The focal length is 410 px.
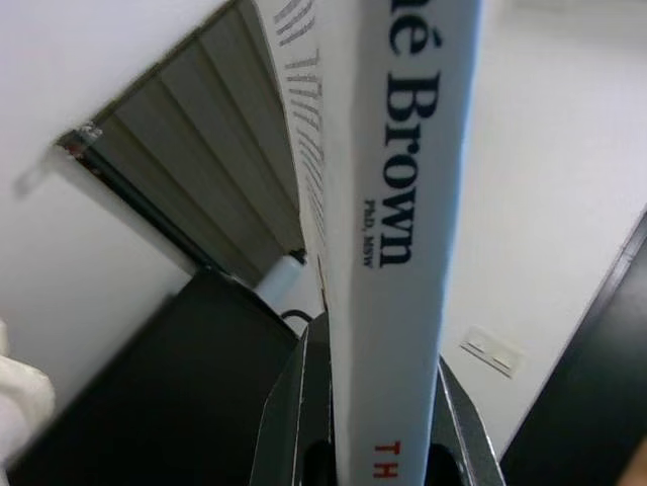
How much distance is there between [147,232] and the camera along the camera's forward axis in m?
0.960

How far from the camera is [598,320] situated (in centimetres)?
100.9

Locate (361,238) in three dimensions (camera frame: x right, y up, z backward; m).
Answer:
(0.004, 0.001, -0.051)

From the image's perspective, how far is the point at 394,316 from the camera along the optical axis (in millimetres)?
55

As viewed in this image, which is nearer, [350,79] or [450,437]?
[350,79]

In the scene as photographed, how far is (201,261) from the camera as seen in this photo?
3.493 feet

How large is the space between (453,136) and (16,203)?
955 millimetres

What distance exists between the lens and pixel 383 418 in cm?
6.0

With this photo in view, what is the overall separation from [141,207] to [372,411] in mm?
947

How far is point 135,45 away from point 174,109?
0.135m

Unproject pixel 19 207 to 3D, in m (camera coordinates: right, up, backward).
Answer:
(-0.587, 0.072, -0.789)

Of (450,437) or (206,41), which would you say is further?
(206,41)

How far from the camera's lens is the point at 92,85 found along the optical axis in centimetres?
77.0

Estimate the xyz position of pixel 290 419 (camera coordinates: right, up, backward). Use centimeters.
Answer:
(-0.6, -2.9, -6.8)

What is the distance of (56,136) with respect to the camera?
0.770 metres

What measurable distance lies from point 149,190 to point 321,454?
36.83 inches

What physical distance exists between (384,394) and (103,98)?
901mm

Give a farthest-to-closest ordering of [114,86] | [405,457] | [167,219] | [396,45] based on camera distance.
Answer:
1. [167,219]
2. [114,86]
3. [405,457]
4. [396,45]

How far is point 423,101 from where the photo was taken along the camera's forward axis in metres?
0.044

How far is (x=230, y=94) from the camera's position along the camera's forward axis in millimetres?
911

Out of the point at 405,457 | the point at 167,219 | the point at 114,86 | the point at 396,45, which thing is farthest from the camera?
the point at 167,219

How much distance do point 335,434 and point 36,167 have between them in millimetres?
913

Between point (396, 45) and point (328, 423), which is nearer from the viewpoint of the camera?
point (396, 45)
